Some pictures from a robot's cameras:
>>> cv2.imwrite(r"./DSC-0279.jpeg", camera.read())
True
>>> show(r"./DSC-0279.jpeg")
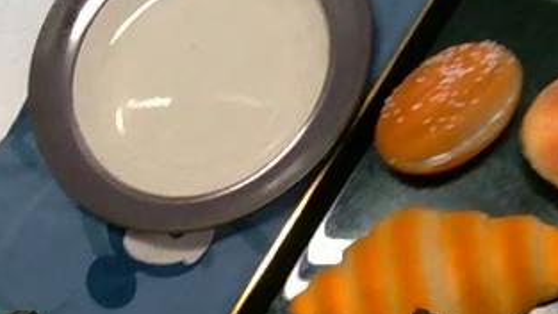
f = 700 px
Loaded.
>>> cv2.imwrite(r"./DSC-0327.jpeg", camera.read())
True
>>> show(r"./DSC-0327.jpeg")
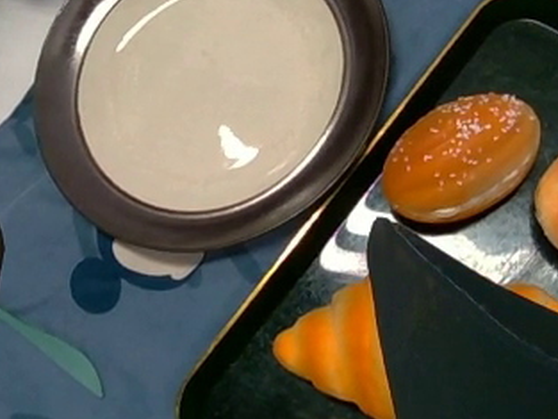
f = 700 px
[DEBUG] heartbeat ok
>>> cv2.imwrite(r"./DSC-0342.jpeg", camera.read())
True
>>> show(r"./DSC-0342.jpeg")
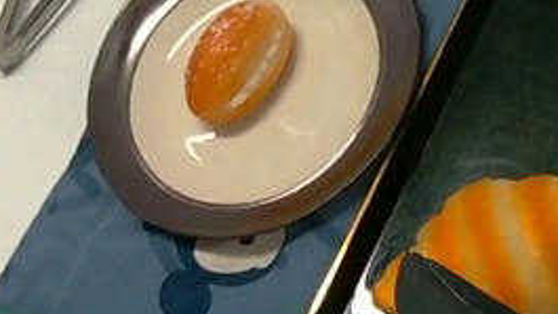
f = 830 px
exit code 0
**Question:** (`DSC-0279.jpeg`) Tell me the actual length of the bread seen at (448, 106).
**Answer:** It comes to about 8.5 cm.

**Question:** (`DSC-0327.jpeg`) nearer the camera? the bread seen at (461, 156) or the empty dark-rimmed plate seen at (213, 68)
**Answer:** Pretty sure it's the bread.

